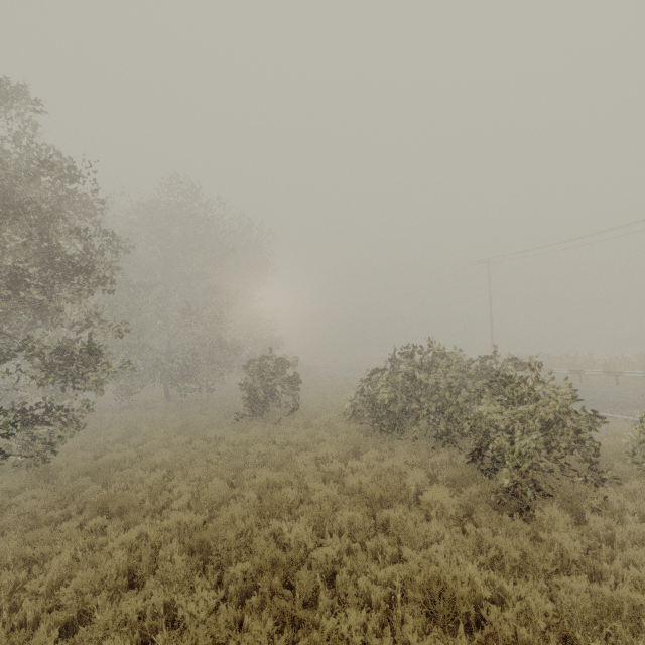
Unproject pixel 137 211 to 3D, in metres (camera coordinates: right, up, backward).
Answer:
(-13.41, 8.08, -23.39)

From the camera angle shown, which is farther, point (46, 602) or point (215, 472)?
point (215, 472)

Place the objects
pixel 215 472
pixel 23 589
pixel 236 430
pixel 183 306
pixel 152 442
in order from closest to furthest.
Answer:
pixel 23 589
pixel 215 472
pixel 152 442
pixel 236 430
pixel 183 306

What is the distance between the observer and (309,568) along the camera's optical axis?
5496 mm

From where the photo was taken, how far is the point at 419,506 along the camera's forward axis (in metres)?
7.39

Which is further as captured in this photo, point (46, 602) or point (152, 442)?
point (152, 442)

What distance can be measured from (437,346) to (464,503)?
5701 millimetres

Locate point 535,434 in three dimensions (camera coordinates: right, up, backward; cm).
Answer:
(422, -222, -638)

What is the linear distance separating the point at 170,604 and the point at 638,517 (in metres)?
7.93

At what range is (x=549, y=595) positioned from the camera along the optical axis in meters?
4.38

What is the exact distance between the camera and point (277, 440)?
12.0m

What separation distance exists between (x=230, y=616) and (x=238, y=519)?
2337 mm

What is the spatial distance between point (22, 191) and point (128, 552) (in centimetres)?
888

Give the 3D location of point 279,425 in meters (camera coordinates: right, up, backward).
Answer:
(-2.06, -4.97, -15.53)

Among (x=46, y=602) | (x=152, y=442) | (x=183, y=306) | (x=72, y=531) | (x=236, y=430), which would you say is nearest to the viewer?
(x=46, y=602)

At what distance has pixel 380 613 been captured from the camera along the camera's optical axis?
413cm

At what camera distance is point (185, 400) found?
1019 inches

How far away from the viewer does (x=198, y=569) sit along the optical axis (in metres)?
5.64

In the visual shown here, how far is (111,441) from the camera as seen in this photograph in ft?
45.4

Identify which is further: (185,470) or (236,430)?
(236,430)

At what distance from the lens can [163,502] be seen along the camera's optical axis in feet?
25.9

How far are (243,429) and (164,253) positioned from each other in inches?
631
